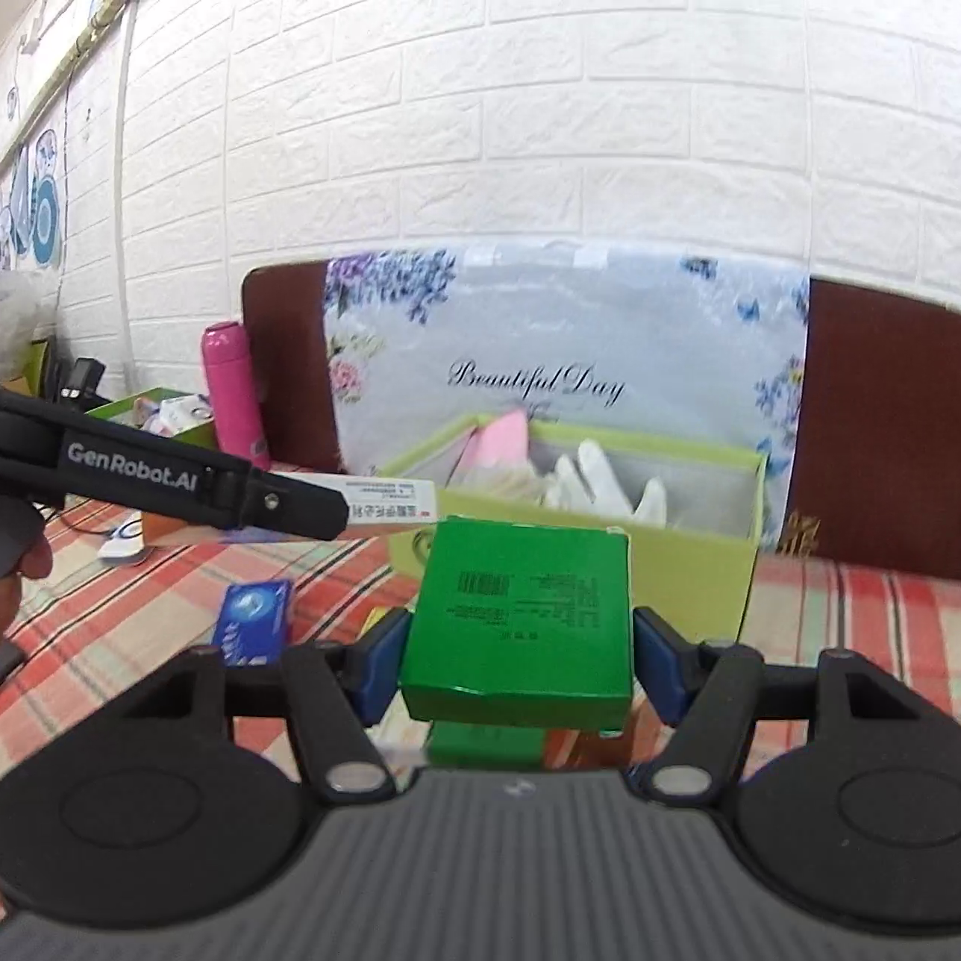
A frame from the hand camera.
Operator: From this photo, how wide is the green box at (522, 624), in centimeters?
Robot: 5.1 centimeters
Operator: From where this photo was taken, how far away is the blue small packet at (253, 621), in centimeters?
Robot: 35.6 centimeters
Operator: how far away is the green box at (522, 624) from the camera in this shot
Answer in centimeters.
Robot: 12.7 centimeters
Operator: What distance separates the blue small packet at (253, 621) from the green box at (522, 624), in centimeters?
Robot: 30.4 centimeters
